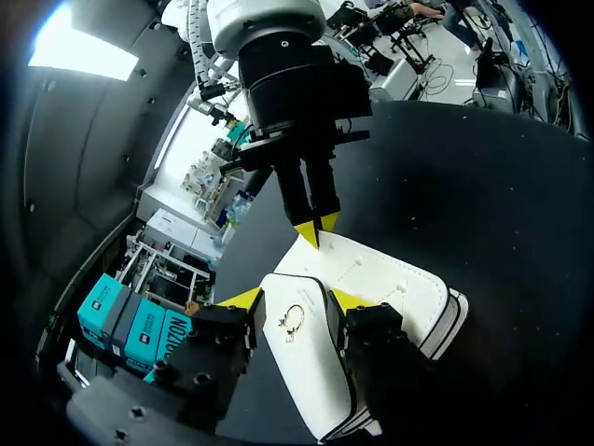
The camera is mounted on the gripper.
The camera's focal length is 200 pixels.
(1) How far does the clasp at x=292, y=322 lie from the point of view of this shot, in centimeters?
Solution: Around 15.2cm
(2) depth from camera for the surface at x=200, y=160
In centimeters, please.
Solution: Around 451.3cm
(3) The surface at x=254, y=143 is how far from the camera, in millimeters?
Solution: Around 139mm
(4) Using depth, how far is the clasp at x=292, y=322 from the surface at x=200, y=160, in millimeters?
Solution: Around 5296mm
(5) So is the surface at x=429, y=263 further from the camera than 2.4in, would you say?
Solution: Yes
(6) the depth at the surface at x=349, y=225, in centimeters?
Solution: Around 22.6cm
